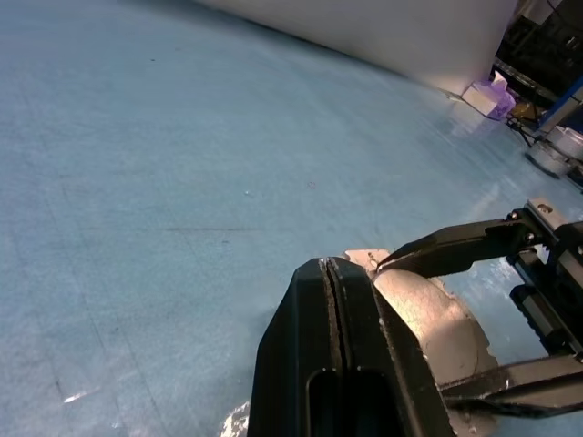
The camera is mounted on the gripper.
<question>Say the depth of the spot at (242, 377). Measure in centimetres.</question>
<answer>Estimated at 15.2 cm.</answer>
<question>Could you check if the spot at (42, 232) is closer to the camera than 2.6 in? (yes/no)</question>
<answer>no</answer>
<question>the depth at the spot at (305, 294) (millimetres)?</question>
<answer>78 mm or so.</answer>
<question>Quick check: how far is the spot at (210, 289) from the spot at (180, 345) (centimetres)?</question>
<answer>Roughly 3.3 cm in a straight line.</answer>
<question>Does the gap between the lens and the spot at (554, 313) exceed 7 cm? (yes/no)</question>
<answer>yes</answer>
